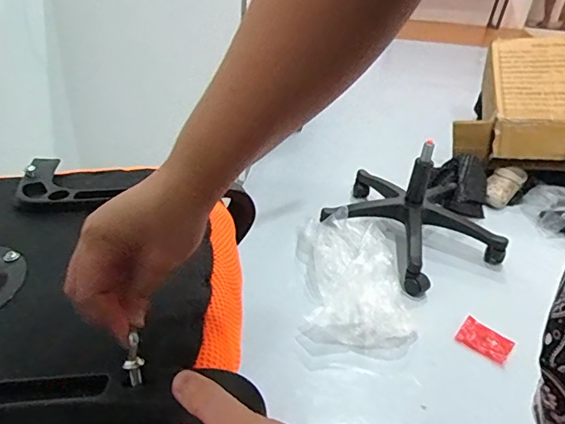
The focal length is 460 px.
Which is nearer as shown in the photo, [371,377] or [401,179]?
[371,377]

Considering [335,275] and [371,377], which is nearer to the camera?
[371,377]

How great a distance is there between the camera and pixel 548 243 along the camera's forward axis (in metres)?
1.375

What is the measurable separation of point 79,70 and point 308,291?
849mm

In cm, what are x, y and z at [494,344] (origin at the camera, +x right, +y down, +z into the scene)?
(45.0, 28.2, 100.8)

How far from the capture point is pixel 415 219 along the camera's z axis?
1255 millimetres

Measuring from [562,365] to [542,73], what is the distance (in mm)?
1599

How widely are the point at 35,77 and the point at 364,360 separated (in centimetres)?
106.1

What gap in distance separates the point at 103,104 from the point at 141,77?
0.515 feet

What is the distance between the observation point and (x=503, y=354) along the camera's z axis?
1007mm

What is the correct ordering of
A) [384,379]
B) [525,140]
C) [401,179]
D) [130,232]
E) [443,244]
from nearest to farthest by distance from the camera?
[130,232]
[384,379]
[443,244]
[525,140]
[401,179]

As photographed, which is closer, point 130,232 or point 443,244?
point 130,232

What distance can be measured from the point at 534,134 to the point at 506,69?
31.1 centimetres

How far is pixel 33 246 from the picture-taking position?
0.414 m

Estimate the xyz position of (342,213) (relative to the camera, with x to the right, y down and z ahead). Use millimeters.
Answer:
(164, 5, 1277)

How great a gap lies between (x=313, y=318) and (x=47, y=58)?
3.051ft

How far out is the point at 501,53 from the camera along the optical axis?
5.756 feet

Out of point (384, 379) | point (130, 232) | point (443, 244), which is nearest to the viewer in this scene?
point (130, 232)

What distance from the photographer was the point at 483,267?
4.185 feet

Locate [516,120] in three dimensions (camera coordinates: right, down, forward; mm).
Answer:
(754, -295, 1537)

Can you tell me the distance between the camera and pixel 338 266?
42.93 inches

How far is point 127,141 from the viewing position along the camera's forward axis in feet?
4.851

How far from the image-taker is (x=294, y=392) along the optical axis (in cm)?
93.2
